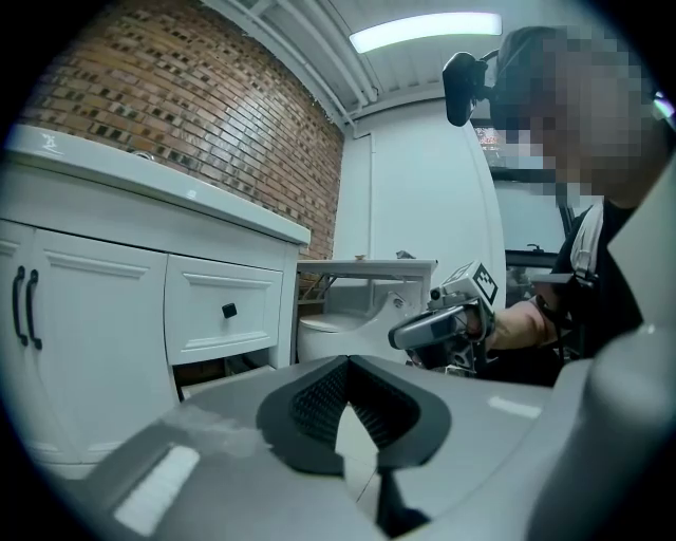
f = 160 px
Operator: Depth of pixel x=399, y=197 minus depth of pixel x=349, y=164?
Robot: -11.4 in
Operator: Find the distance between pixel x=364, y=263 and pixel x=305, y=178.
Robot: 36.3 in
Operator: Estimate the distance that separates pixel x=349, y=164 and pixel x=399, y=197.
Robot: 28.6 in
